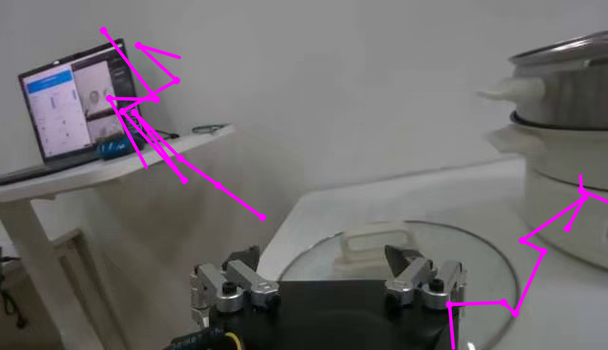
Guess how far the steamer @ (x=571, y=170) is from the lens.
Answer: 306 mm
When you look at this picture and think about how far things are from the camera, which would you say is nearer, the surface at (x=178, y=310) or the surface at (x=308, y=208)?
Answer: the surface at (x=308, y=208)
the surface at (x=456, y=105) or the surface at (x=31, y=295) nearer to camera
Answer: the surface at (x=456, y=105)
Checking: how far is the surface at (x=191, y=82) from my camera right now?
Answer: 803 mm
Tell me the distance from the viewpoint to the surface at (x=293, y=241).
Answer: 546 mm
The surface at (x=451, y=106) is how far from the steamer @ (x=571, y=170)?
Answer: 389 mm
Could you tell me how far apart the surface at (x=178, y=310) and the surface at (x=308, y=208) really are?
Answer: 707 mm
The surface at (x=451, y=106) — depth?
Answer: 663 mm
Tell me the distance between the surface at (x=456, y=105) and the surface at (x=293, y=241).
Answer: 447 mm
